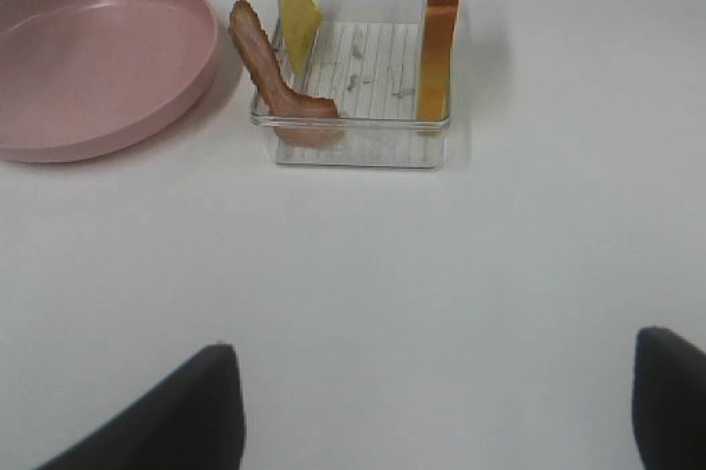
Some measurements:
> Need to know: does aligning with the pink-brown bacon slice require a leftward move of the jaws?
yes
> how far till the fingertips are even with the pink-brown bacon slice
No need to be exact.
347 mm more.
